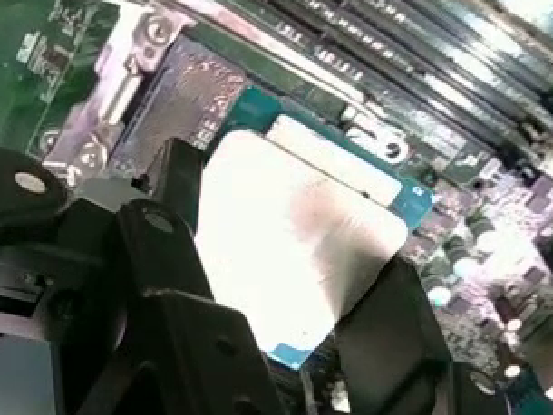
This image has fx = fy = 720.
> depth from camera for point (97, 124)
Measure in m.
0.224
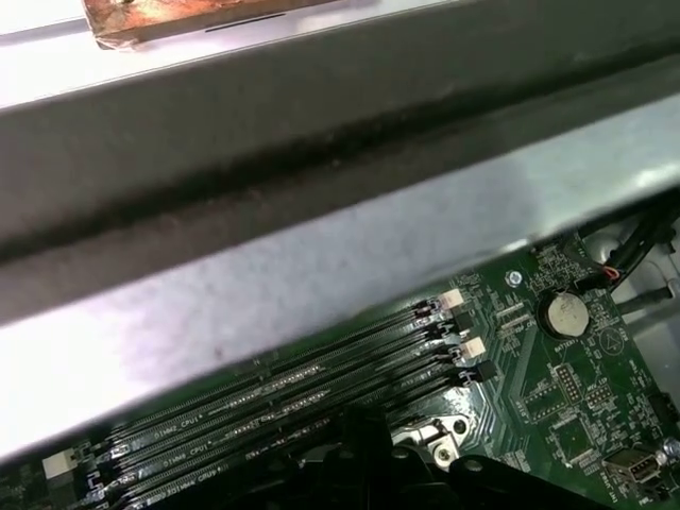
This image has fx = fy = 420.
> depth from camera for point (318, 418)
Measure in m.
0.165
